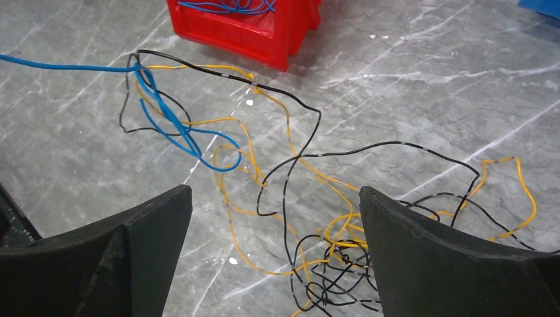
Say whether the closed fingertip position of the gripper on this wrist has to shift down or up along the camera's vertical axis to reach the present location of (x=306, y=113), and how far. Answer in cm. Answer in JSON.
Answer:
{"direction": "up", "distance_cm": 5.6}

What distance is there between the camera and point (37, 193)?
0.329 meters

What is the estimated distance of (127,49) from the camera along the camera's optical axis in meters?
0.322

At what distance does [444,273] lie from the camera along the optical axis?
69 millimetres

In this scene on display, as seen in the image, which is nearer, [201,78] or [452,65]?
[452,65]

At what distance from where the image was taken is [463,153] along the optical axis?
0.210m

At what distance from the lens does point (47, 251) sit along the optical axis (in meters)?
0.064

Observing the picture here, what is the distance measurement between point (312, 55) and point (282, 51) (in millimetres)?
46

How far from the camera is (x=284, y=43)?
0.215 metres

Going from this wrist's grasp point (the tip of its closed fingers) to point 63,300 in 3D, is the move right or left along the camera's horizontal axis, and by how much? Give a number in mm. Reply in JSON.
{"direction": "left", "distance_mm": 45}

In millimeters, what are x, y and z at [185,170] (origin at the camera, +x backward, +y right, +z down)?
(-276, -96, 13)

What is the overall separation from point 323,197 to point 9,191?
380mm

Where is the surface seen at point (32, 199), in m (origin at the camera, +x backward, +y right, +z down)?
(-0.330, -0.295, 0.049)

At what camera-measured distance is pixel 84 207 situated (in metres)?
0.305

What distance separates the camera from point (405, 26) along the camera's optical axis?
237mm

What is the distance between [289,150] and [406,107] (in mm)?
101

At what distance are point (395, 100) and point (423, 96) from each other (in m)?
0.021

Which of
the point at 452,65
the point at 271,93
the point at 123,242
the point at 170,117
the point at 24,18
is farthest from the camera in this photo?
the point at 24,18

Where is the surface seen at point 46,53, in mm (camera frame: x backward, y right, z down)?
(-361, -304, -132)

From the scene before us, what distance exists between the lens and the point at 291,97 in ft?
0.840

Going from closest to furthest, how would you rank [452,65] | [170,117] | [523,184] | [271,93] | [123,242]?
[123,242] < [523,184] < [452,65] < [271,93] < [170,117]

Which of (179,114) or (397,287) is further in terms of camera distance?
(179,114)

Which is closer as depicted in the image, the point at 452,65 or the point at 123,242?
the point at 123,242

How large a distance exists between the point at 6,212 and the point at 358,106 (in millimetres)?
416

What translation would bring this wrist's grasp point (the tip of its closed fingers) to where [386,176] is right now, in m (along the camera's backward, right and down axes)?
(-0.074, 0.085, -0.004)

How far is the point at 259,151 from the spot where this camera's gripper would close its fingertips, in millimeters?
112

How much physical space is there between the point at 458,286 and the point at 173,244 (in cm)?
10.8
